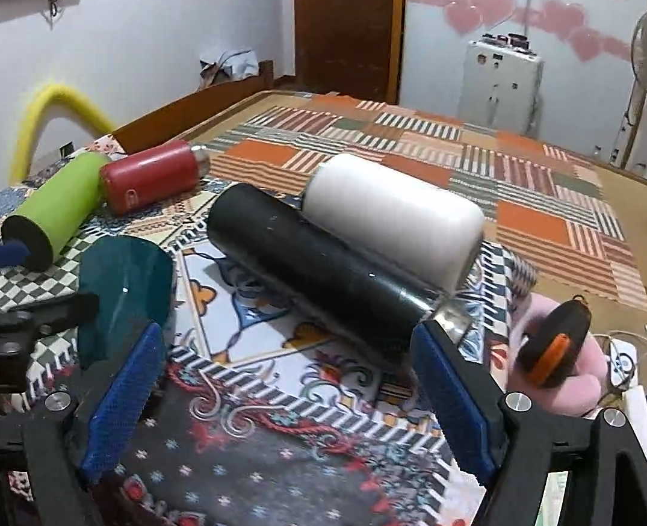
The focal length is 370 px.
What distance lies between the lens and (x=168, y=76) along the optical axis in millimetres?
1615

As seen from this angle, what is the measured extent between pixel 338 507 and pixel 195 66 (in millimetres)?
2146

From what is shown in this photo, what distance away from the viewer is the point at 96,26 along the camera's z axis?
3.573ft

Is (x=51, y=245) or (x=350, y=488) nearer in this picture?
(x=350, y=488)

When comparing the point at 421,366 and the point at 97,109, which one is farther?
the point at 97,109

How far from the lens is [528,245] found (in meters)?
0.673

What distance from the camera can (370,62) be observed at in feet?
8.177

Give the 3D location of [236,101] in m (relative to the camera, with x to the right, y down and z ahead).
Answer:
(-0.313, -0.589, 1.245)

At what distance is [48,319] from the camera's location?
0.435 feet

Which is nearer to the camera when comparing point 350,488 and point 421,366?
point 421,366

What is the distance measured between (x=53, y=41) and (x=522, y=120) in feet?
6.668

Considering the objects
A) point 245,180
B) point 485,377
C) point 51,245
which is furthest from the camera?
point 245,180

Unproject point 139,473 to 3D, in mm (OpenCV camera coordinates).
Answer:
(-98, 122, 166)

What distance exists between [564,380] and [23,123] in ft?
5.338

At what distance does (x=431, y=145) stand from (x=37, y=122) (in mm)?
1376

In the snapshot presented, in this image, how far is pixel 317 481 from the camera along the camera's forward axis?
0.591 feet

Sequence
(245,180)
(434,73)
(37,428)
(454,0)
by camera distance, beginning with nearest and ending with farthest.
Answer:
(37,428), (245,180), (454,0), (434,73)

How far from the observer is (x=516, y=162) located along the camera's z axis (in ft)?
3.227

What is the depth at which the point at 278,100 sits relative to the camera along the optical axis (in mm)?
1299

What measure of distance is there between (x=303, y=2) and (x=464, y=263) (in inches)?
114.27

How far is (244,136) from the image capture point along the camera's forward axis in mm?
1015

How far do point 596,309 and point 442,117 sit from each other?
3.071 ft

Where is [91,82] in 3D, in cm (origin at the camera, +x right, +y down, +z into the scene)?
(-95.5, -73.9, 119.2)
